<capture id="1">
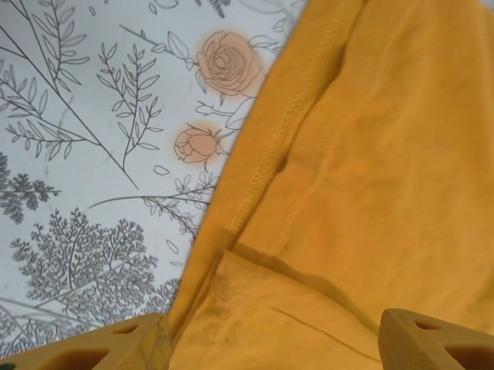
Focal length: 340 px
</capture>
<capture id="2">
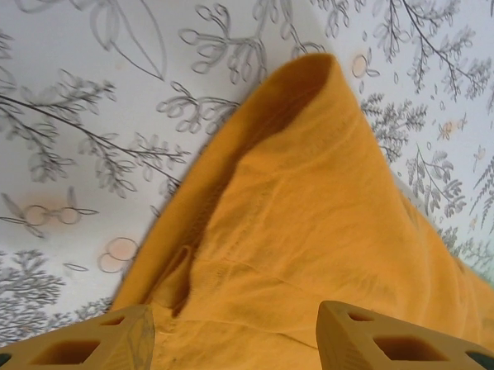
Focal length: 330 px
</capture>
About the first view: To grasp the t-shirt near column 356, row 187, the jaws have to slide right.
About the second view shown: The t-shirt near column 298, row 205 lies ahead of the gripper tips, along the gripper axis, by 55mm.
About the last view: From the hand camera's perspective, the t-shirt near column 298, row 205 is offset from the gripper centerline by 9mm up.
